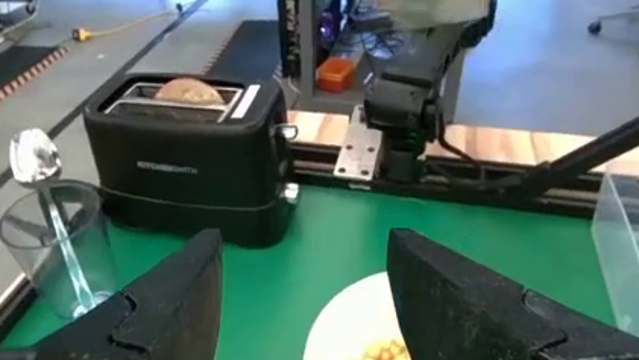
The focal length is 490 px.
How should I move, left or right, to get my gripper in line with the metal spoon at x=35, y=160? left
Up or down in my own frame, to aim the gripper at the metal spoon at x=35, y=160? down
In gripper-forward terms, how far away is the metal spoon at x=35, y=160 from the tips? 33.5 cm
